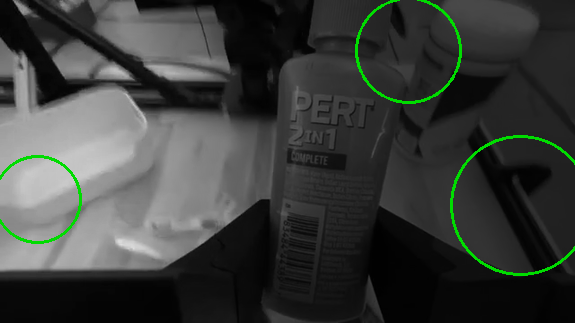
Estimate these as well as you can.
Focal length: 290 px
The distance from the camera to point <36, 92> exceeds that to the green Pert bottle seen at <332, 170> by 40.2 cm.
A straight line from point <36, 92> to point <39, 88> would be 1.2 cm long.
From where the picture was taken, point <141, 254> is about 36.0 cm away.
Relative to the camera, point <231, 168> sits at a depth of 45.1 cm.
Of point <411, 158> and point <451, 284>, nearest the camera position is point <451, 284>.
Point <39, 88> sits 49.0 cm from the camera.
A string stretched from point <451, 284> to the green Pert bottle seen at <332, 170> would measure 3.8 cm.
